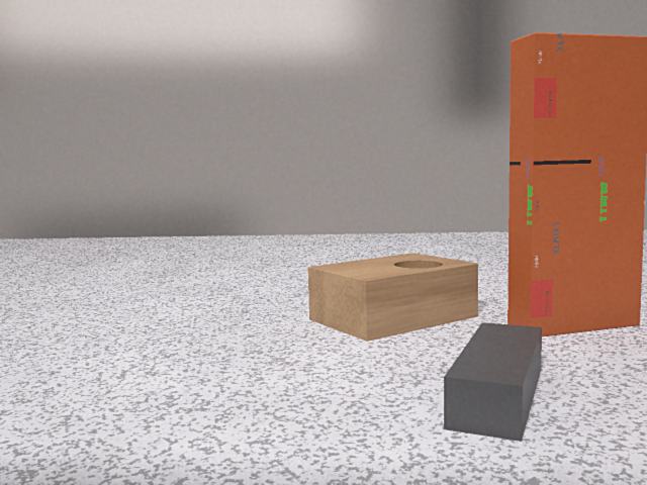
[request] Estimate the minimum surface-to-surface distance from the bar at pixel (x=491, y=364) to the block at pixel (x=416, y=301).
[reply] 6.7 cm
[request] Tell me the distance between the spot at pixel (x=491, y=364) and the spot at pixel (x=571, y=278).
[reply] 13.7 cm
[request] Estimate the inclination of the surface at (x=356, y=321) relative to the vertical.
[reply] 0 deg
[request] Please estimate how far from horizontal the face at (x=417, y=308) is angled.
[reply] 90 deg
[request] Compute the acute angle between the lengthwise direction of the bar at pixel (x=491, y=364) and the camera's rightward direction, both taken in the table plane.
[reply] 66 deg
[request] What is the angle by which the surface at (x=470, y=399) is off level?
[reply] 90 deg
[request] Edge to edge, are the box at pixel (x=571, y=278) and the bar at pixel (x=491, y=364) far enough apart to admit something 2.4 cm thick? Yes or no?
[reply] Yes
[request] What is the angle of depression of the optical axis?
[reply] 7 deg
